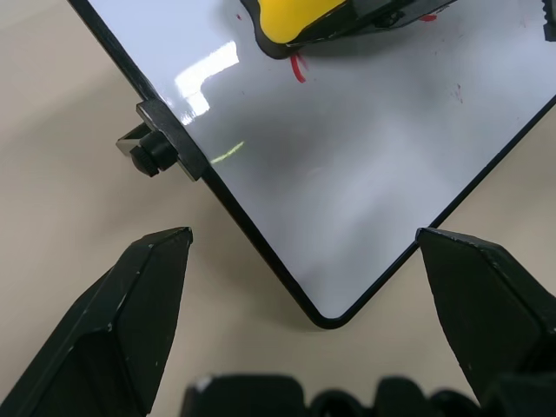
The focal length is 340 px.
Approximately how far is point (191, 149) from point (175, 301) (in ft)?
0.187

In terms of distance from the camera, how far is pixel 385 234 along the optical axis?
16.0 cm

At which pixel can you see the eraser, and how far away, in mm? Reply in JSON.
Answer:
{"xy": [295, 18], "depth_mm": 117}

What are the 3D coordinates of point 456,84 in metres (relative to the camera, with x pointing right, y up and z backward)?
(0.093, 0.066, -0.176)

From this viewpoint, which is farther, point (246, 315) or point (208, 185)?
point (246, 315)

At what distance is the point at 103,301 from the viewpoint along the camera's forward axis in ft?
0.205

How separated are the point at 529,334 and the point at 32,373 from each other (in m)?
0.085

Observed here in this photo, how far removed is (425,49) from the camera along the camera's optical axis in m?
0.167

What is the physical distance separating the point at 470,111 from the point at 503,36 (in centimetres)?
5.1

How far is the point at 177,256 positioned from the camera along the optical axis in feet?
0.304

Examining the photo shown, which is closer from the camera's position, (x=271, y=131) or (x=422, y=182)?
(x=271, y=131)

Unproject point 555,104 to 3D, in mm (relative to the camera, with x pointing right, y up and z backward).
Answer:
(174, 67, -212)

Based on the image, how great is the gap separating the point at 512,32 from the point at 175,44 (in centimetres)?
18.7

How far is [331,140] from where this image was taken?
5.83 inches

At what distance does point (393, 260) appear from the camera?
0.531ft

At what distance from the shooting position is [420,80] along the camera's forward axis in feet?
0.546

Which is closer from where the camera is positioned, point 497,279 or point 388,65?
point 497,279

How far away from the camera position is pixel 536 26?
0.655ft

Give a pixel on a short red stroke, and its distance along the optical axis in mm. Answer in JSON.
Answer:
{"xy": [297, 68], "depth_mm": 141}
